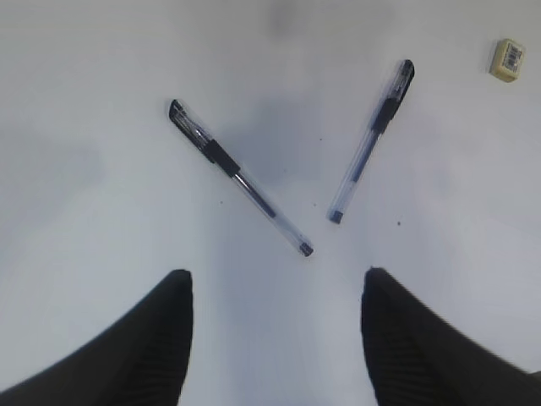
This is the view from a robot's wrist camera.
State whether the eraser appears left or right of the gripper.
Answer: right
Going 500 mm along the direction the fingers point: short of the eraser still?
Answer: no
